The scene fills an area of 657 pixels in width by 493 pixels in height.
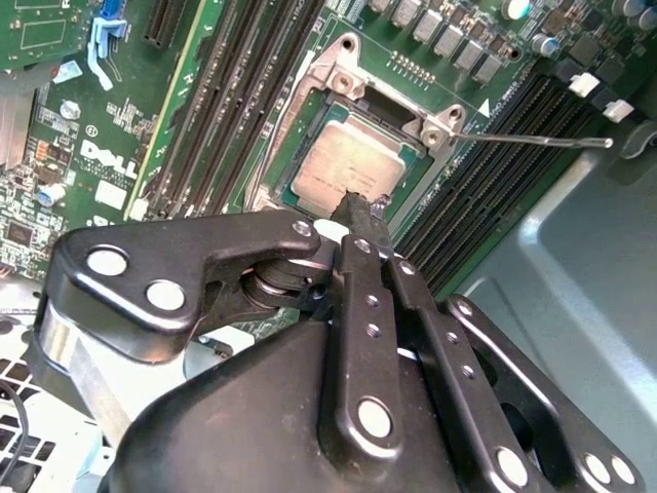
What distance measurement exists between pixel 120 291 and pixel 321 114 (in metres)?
0.133

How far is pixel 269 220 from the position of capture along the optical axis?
10.7 centimetres

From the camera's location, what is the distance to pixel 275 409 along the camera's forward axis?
62mm

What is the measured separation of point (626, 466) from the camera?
0.278ft

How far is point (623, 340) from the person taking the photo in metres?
0.142

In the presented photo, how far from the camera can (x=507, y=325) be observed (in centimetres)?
18.8

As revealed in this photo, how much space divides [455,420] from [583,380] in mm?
101

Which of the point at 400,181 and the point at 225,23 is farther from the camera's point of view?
the point at 400,181

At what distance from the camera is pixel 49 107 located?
17.6cm

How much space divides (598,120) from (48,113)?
0.246 meters

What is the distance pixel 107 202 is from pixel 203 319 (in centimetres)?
13.8

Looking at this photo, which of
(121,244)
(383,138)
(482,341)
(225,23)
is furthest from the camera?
(383,138)

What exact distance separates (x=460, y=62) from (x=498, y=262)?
10.3 cm

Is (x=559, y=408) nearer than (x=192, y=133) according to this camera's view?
Yes

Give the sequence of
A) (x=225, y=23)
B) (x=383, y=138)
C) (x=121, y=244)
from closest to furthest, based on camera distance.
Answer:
(x=121, y=244), (x=225, y=23), (x=383, y=138)

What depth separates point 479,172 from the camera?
19.2 cm

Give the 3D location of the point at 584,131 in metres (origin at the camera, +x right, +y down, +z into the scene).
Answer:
(0.118, -0.051, 0.184)

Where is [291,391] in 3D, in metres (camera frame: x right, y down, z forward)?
(-0.006, 0.024, 0.067)

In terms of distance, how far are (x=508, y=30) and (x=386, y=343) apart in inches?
5.82

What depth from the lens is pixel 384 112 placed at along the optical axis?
0.583 ft

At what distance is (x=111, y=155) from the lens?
18.8 centimetres

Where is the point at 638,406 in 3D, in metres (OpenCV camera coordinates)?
(0.098, 0.051, 0.126)

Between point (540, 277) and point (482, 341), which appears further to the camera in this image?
point (540, 277)
